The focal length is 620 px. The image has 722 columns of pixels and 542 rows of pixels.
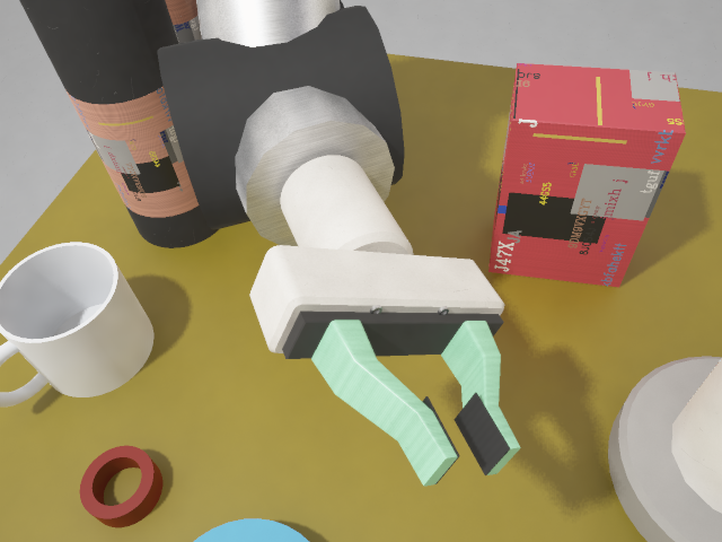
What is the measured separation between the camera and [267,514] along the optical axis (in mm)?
407

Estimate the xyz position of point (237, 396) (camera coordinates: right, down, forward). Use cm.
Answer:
(-9.1, 9.3, 46.1)

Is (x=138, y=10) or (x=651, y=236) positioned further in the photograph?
(x=651, y=236)

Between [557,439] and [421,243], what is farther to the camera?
[421,243]

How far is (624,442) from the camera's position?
387 millimetres

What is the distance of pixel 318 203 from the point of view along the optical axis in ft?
0.94

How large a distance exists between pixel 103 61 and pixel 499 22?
2293mm

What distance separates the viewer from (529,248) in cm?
48.4

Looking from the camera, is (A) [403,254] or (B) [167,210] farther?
(B) [167,210]

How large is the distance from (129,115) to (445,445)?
13.68 inches

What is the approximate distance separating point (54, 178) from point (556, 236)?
6.407 feet

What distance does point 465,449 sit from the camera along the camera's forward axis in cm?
42.5

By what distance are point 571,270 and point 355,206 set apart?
27.4 centimetres

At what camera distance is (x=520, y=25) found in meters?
2.40

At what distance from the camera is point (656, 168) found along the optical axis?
0.40 meters

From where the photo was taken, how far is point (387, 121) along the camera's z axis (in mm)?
329

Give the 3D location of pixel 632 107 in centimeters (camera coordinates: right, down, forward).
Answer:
(17.1, -10.3, 39.3)
